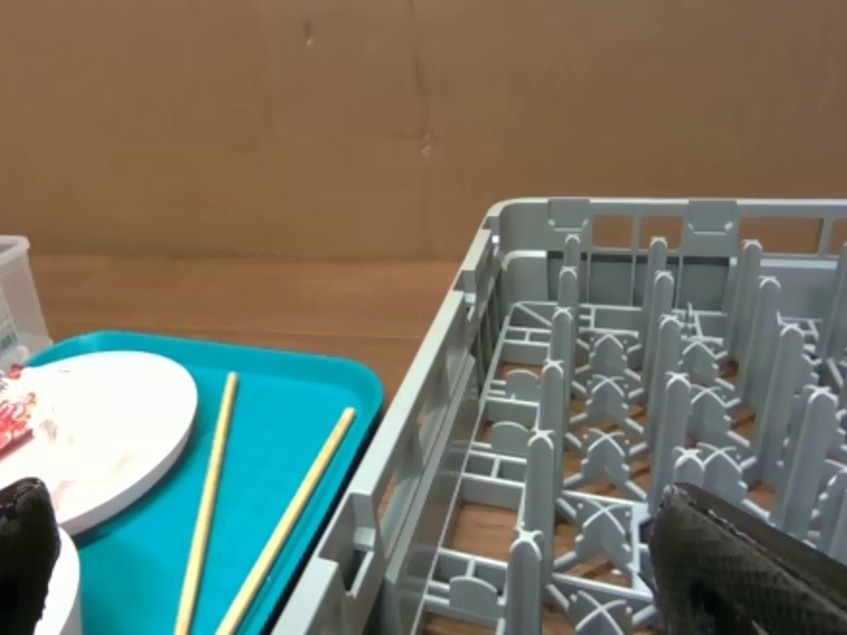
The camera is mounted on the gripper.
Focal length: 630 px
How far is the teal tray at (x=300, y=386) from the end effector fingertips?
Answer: Around 363 millimeters.
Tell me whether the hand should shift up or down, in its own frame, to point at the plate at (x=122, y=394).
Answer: Down.
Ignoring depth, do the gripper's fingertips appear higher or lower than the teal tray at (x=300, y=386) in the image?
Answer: Lower.
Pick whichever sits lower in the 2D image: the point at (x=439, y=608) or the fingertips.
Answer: The point at (x=439, y=608).
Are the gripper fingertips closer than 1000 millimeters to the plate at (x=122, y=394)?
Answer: Yes.
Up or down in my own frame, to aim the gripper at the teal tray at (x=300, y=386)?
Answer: Down.
